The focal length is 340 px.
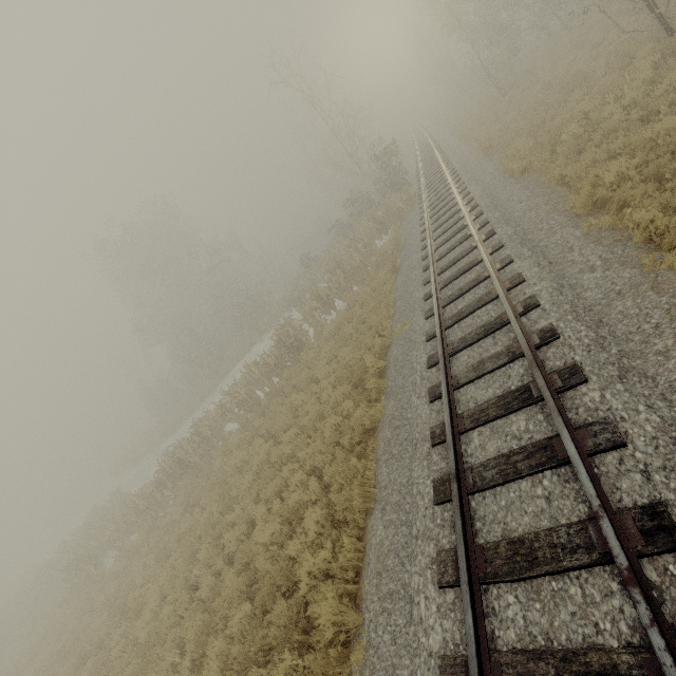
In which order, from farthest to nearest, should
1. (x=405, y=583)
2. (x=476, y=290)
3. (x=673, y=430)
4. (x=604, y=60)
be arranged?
(x=604, y=60) > (x=476, y=290) > (x=405, y=583) > (x=673, y=430)

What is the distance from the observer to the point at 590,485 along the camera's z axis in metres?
3.45

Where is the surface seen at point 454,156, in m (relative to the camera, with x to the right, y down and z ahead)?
(7.28, -11.30, 21.08)

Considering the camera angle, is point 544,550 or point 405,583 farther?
point 405,583

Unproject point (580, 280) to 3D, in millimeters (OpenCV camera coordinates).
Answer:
(4348, -1033, 6062)

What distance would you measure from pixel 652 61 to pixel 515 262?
8953mm

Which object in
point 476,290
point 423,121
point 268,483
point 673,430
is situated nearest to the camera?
point 673,430

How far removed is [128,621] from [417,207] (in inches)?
864

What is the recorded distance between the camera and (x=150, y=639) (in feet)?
31.1

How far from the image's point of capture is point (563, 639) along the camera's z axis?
302 centimetres

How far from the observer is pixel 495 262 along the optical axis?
27.2ft

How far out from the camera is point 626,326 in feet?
15.7

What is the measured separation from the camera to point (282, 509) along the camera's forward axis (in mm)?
7977

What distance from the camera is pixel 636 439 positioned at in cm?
363

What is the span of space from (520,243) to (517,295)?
6.98ft

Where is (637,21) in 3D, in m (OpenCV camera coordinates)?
(11.63, -12.28, 13.12)

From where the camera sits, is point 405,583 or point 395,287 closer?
point 405,583

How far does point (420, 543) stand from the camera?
4754 millimetres

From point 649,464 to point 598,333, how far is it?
2.17 meters

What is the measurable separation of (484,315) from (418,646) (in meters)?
5.72

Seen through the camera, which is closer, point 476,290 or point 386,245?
point 476,290
